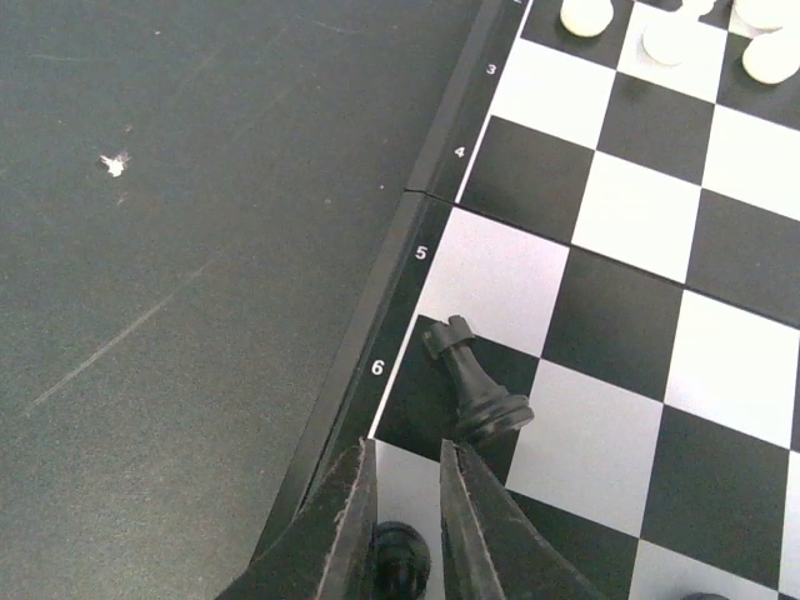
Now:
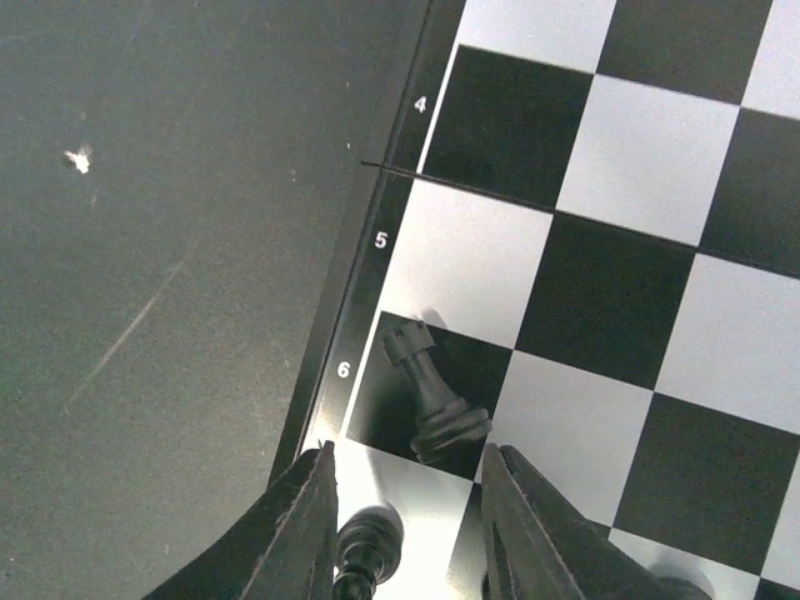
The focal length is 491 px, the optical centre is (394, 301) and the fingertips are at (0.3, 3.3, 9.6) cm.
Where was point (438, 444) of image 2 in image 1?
[479, 426]
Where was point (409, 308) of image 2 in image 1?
[443, 314]
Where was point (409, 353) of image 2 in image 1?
[452, 342]
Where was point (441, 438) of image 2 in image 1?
[484, 419]
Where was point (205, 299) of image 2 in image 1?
[221, 304]
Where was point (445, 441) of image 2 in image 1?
[488, 423]
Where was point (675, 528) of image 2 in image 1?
[697, 540]
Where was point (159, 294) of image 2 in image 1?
[172, 296]
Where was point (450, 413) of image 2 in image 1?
[494, 396]
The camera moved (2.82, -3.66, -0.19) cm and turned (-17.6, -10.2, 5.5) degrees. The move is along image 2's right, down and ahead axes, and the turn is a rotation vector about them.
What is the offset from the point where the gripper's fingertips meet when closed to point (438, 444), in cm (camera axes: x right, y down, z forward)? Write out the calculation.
Same point in image 1: (479, 426)
Lens distortion: small
Corrected for the turn = (479, 426) rotated by (17.6, 10.2, -5.5) degrees = (574, 262)
Disparity in y = 262 - 444 = -182 px
Pixels from centre = 262 - 301 = -39 px
Depth = (focal length * move down - pixels from centre * move ahead) / disparity = (491 * (-3.66) - (-39) * (-0.19)) / (-182) = (-1797.06 - 7.41) / (-182) = -1804.47 / (-182) = 9.9 cm
Right of the camera = (x - centre x) * depth / focal length = (438 - 394) * 9.9 / 491 = 0.9 cm
Down from the camera = (y - centre y) * depth / focal length = (444 - 301) * 9.9 / 491 = 2.9 cm
Offset = (right, down, depth) - fingertips = (0.9, 2.9, 9.9) - (0.3, 3.3, 9.6) = (0.6, -0.4, 0.3) cm
Between the fingers? maybe
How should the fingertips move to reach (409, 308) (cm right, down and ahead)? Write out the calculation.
Same point in image 1: (443, 314)
Lens distortion: small
Corrected for the turn = (443, 314) rotated by (17.6, 10.2, -5.5) degrees = (532, 147)
Disparity in y = 147 - 308 = -161 px
Pixels from centre = 147 - 301 = -154 px
Depth = (focal length * move down - pixels from centre * move ahead) / disparity = (491 * (-3.66) - (-154) * (-0.19)) / (-161) = (-1797.06 - 29.26) / (-161) = -1826.32 / (-161) = 11.3 cm
Right of the camera = (x - centre x) * depth / focal length = (409 - 394) * 11.3 / 491 = 0.3 cm
Down from the camera = (y - centre y) * depth / focal length = (308 - 301) * 11.3 / 491 = 0.2 cm
Offset = (right, down, depth) - fingertips = (0.3, 0.2, 11.3) - (0.3, 3.3, 9.6) = (0.0, -3.1, 1.7) cm
Between the fingers? no
